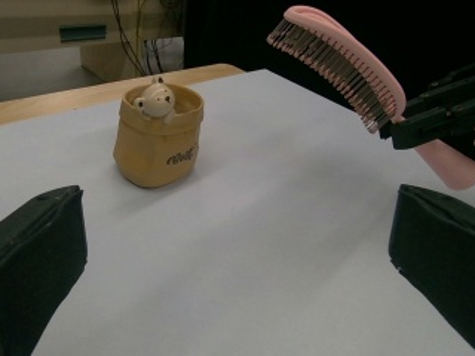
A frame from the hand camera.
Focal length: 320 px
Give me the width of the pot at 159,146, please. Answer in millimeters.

about 73 millimeters

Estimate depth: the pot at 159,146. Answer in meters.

about 0.285 meters

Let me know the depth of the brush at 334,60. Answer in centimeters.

about 23.6 centimeters

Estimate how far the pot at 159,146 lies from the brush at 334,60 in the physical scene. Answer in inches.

about 6.1 inches

